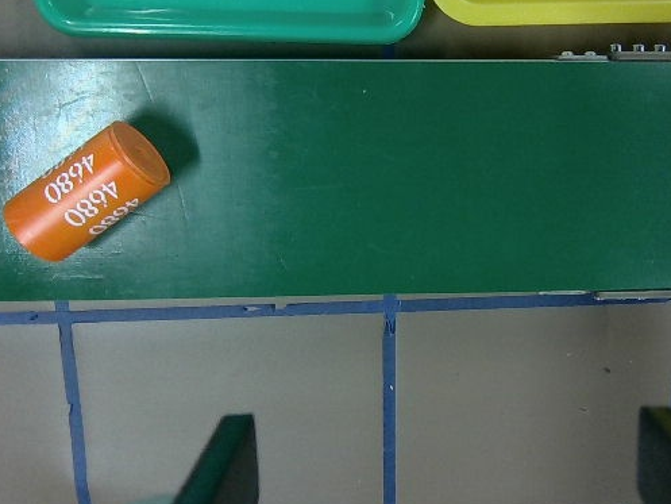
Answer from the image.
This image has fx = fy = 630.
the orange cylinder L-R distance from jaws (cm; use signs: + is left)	17.1
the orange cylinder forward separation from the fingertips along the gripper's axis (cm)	20.1
